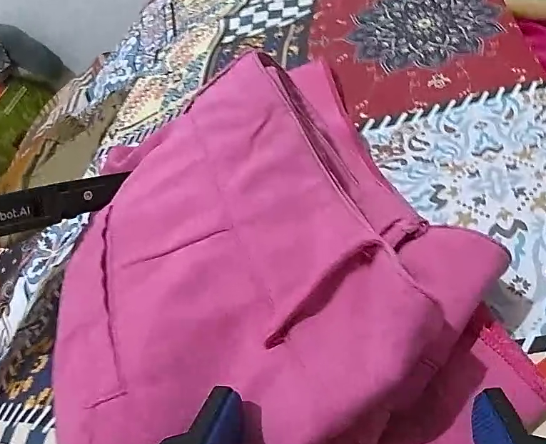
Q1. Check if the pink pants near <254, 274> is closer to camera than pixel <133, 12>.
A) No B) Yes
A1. B

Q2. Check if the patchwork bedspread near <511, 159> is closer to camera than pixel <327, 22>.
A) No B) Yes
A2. B

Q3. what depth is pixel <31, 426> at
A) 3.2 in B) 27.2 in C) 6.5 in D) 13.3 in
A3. C

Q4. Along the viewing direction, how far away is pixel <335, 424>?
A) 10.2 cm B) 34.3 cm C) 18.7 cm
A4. A

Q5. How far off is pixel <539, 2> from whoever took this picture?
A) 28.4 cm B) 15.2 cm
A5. A

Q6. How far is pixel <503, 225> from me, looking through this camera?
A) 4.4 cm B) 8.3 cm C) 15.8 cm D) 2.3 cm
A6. C

